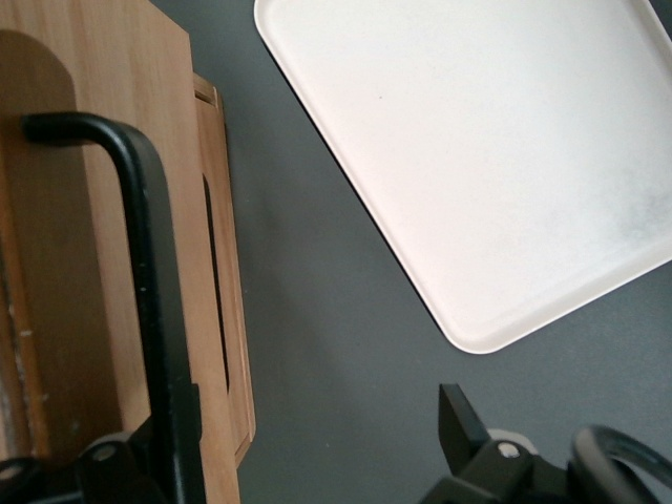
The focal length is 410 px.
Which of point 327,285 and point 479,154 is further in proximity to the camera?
point 327,285

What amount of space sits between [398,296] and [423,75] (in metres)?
0.197

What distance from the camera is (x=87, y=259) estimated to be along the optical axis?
125 millimetres

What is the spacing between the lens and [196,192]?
203 millimetres

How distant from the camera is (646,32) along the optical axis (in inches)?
12.55

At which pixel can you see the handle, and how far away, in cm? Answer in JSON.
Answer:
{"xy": [146, 263], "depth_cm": 10.5}

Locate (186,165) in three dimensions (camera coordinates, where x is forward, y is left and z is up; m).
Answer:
(0.194, 0.075, 0.042)

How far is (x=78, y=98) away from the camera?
12.7 cm

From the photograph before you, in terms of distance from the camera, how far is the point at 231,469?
8.00 inches

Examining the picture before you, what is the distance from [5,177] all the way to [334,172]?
284mm

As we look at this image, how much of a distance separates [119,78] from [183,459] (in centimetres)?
13.3

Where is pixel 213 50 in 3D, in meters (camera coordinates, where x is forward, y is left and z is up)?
(0.364, 0.115, 0.183)

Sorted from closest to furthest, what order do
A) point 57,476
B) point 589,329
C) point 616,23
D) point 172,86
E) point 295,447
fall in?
point 57,476 < point 172,86 < point 616,23 < point 589,329 < point 295,447

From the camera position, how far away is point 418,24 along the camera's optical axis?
339mm

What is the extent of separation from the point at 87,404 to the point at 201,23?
0.352 metres

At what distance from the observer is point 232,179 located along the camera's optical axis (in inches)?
15.02

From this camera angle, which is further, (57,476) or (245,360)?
(245,360)

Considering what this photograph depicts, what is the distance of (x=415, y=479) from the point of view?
0.405 metres
